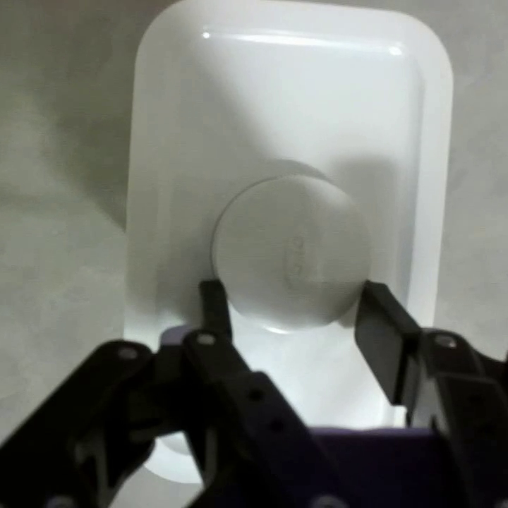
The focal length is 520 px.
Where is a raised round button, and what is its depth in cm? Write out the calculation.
Pixel: (291, 248)
Opposite edges: (213, 268), (368, 237)
Apparent size = √((368 − 213)² + (268 − 237)²) = 158 px
True size ≈ 5.1 cm
Depth = focal length × true size / apparent size = 520 × 5.1 / 158 = 16.8 cm
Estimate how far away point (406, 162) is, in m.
0.174
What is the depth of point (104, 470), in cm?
10.2
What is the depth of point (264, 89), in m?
0.166
